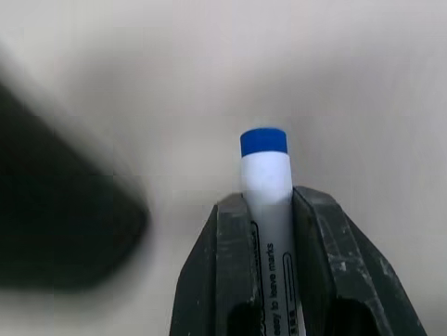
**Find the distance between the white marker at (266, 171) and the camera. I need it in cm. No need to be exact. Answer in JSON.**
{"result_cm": 10}

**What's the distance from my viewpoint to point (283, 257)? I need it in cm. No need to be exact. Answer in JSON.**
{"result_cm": 9}

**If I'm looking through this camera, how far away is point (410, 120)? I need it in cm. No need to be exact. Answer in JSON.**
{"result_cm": 14}

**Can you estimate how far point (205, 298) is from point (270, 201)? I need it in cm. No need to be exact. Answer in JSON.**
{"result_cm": 4}

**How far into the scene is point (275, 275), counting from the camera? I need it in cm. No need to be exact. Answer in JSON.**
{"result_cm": 9}

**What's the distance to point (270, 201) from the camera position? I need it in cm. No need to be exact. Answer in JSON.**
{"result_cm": 10}

